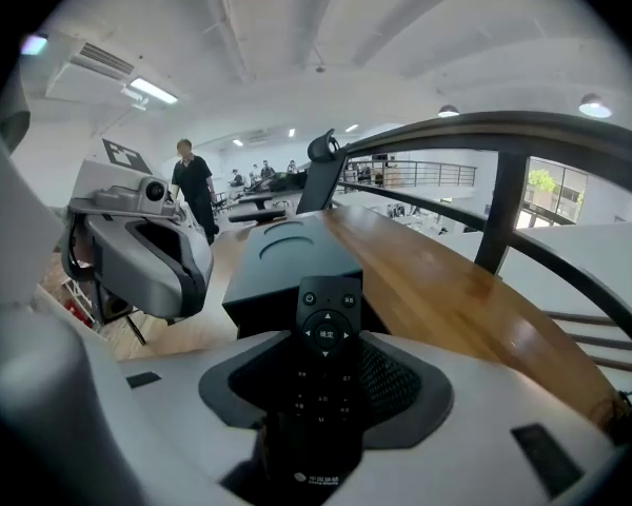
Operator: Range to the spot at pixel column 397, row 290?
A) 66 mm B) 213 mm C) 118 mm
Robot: B
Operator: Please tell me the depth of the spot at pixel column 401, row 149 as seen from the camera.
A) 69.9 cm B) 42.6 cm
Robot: B
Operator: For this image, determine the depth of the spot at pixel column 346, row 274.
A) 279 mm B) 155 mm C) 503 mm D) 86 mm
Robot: B
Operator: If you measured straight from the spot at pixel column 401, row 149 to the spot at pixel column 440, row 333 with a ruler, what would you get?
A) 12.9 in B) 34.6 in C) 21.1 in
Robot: C
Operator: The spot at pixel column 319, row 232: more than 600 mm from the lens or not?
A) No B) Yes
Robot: A
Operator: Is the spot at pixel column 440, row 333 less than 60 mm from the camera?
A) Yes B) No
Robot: B
